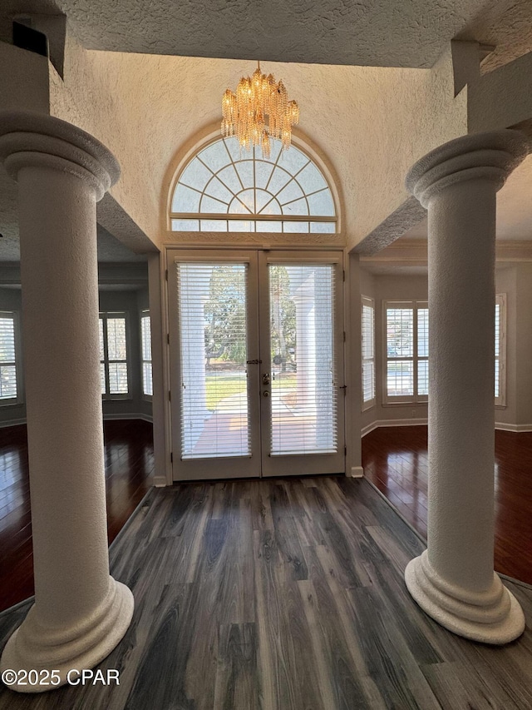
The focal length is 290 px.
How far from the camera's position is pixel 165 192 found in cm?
277

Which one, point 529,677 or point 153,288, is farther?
point 153,288

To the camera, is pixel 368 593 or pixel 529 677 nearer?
pixel 529 677

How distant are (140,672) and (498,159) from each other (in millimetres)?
2711

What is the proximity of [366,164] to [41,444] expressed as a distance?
2.84 metres

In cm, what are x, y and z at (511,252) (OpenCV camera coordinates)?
(363, -151, 431)

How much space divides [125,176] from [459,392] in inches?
92.9

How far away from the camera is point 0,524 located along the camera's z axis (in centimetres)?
236

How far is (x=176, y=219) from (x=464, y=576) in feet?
10.9

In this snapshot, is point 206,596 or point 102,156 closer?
point 102,156

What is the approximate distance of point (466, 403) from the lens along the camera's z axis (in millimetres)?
1423

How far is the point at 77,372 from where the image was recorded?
130 cm

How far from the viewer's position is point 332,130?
264cm

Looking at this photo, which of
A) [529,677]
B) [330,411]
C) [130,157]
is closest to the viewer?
[529,677]

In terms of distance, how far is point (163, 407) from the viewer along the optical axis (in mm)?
2820

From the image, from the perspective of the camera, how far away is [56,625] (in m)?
1.26

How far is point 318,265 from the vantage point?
9.52ft

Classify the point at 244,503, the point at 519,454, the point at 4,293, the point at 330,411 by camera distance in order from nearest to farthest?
the point at 244,503 < the point at 330,411 < the point at 519,454 < the point at 4,293

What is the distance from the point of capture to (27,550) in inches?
80.8

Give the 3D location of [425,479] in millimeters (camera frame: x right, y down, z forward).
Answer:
(1623, 1271, 2977)

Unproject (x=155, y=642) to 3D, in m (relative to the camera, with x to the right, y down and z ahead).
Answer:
(-0.51, 1.33, 1.35)

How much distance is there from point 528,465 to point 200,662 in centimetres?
379

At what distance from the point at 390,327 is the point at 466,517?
12.5ft
